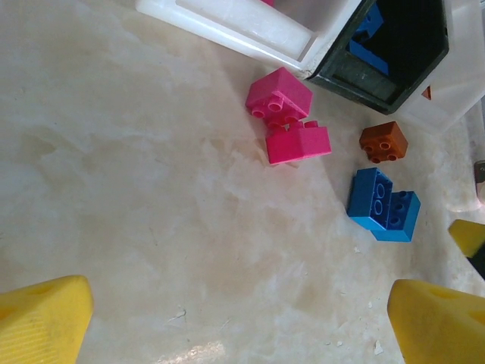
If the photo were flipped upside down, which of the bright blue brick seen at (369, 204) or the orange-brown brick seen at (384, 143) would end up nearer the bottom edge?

the orange-brown brick

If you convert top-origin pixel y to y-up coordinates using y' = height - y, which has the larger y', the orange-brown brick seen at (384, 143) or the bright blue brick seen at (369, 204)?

the orange-brown brick

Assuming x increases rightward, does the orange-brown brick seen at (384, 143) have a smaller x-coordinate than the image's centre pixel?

no

